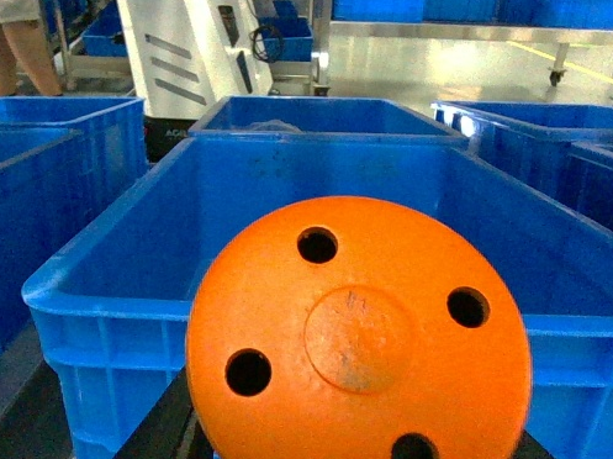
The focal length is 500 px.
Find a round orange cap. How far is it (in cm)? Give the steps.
Position in the image: (357, 343)
Edges: (186, 365), (529, 365)
Span in the image = 529 - 186 = 343 px
Actual span ~ 4.7 cm
Depth = focal length * actual span / span in the image = 500 * 4.7 / 343 = 6.9 cm
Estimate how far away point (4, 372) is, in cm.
39.1
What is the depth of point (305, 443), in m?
0.063
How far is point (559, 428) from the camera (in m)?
0.226
